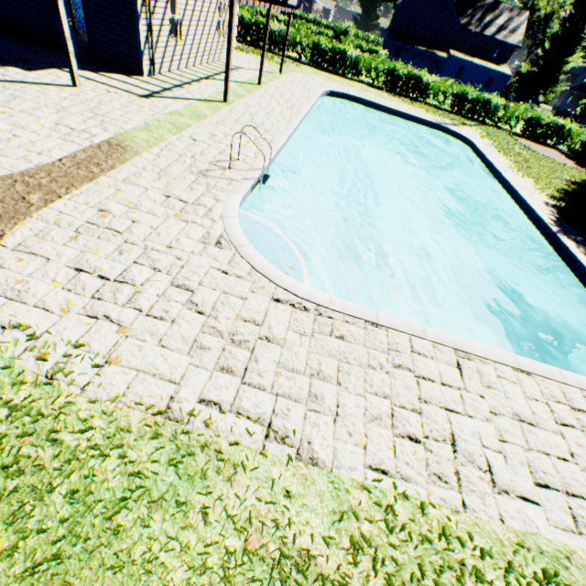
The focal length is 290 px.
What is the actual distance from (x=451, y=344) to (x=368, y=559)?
335 cm

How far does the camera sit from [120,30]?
34.1 feet

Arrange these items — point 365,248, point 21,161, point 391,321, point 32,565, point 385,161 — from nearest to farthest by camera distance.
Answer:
1. point 32,565
2. point 391,321
3. point 21,161
4. point 365,248
5. point 385,161

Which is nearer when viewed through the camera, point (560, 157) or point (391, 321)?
point (391, 321)

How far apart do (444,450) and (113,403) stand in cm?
385

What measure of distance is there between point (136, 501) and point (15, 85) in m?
11.1

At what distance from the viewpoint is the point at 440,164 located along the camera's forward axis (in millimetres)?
20391

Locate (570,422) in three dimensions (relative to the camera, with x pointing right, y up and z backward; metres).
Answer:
(4.15, -1.93, -4.38)

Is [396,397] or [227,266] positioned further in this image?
[227,266]

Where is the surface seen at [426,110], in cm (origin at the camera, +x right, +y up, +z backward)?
(1014, 1390, -2230)

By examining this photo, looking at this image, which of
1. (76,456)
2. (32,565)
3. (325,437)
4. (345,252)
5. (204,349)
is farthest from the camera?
(345,252)

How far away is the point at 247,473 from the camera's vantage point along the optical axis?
115 inches

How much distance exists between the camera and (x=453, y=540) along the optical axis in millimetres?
2949

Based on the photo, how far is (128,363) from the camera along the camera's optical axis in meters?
3.41

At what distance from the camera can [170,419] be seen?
3096 mm

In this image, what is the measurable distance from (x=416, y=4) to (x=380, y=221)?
56.3m

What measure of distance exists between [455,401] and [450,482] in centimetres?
113

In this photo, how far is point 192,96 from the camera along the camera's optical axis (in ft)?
36.1

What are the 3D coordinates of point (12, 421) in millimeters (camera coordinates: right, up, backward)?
(-2621, -1201, -2736)

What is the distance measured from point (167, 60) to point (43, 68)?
15.3ft

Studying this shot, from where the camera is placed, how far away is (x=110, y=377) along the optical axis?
3.25m

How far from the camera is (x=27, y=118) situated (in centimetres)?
686
